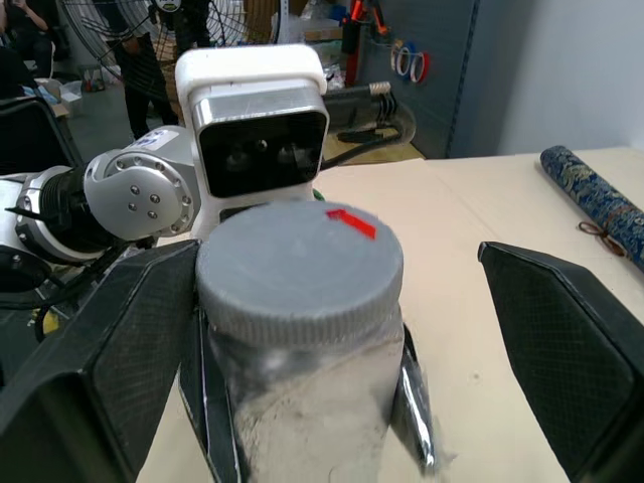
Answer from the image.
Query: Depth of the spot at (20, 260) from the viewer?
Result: The camera is 26 centimeters from the spot at (20, 260).
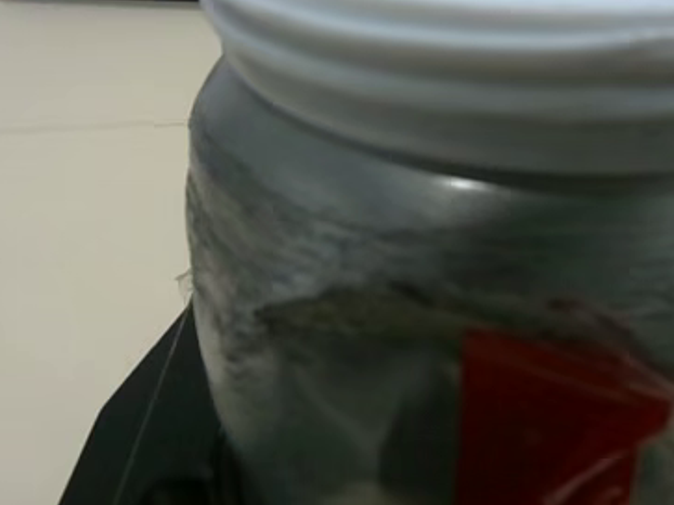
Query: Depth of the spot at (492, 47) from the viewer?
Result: The camera is 7 centimeters from the spot at (492, 47).
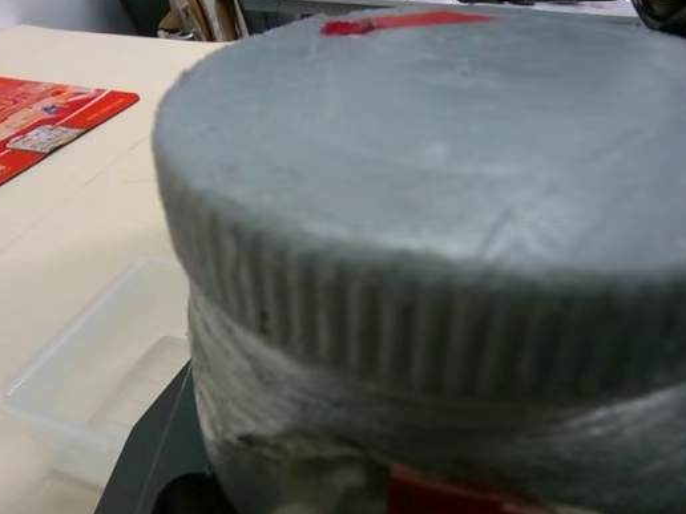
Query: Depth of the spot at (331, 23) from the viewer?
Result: The camera is 7 centimeters from the spot at (331, 23).
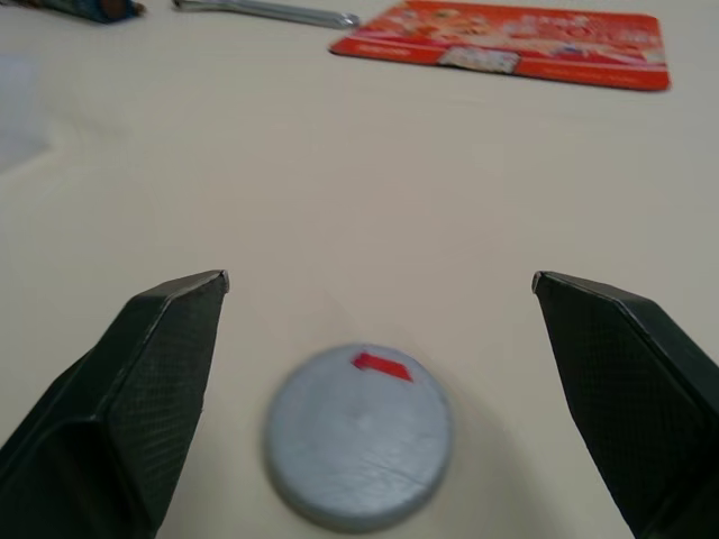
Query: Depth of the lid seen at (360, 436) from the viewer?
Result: The camera is 12 centimeters from the lid seen at (360, 436).
